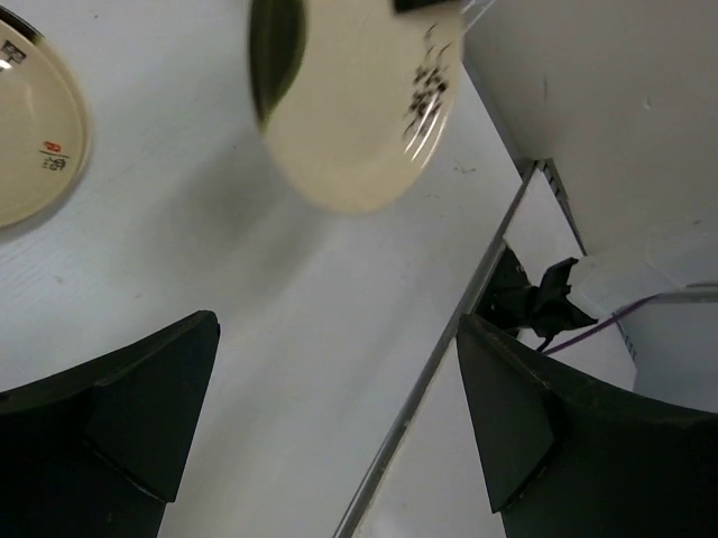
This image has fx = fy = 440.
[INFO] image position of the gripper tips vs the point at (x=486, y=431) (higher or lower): higher
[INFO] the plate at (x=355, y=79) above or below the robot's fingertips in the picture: above
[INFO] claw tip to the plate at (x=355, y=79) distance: 13.0 centimetres
